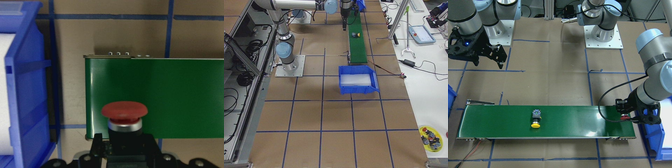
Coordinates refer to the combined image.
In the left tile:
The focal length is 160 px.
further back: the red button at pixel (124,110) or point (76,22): Point (76,22).
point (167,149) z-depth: 37.2 centimeters.
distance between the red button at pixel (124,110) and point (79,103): 20.1 centimeters.
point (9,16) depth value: 26.8 centimeters.
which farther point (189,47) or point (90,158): Point (189,47).
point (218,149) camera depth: 37.3 centimeters.
